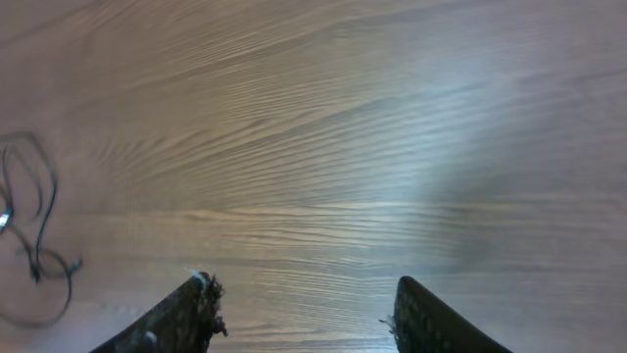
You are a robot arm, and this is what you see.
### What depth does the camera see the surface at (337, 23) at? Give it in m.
Approx. 0.386 m

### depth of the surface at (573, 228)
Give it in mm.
Approx. 303 mm

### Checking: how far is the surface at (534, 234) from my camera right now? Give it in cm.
Approx. 31.6 cm

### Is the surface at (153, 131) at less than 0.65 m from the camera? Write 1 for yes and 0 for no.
1

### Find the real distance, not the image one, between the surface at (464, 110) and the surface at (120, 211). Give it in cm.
Approx. 55.9 cm

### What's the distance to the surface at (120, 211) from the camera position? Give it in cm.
Approx. 55.3 cm

